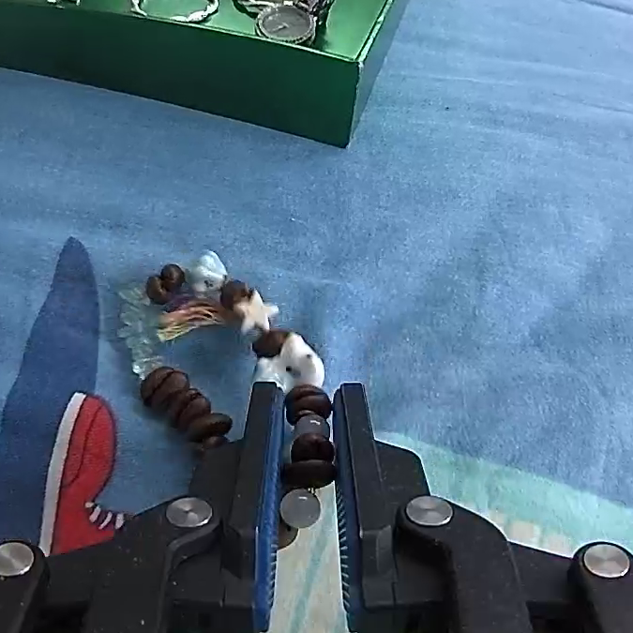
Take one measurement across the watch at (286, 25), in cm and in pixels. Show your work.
True span ~ 2.4 cm
Opposite edges: (255, 25), (316, 25)
Span in the image = 316 - 255 = 61 px
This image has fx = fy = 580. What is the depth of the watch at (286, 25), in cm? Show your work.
Distance = focal length * true span / span in the image = 580 * 2.4 / 61 = 22.8 cm
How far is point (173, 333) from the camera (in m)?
0.145
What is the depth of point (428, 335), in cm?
15.1
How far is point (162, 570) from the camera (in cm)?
6.1
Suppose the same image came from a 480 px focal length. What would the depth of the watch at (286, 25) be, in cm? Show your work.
Distance = focal length * true span / span in the image = 480 * 2.4 / 61 = 18.9 cm
